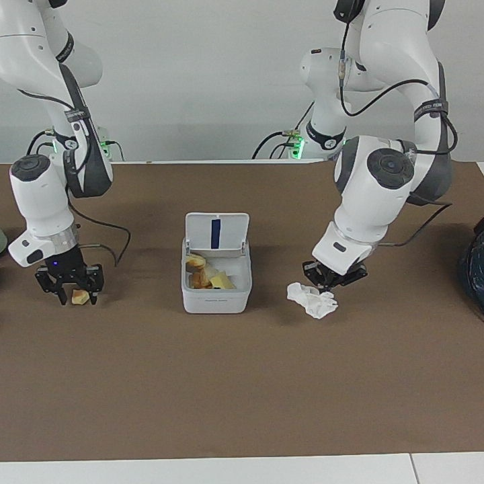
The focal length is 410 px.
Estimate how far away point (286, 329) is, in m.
0.937
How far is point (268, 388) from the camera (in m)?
0.859
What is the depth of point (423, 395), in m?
0.854
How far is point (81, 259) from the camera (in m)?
0.864
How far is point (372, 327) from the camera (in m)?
0.940
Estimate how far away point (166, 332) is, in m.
0.923
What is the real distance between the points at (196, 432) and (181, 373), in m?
0.121
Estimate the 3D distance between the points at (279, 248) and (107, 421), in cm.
57.2
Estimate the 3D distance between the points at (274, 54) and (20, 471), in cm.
159.6
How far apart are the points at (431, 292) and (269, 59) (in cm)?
113.0
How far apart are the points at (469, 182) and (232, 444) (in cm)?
101.7
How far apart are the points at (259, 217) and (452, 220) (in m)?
0.530
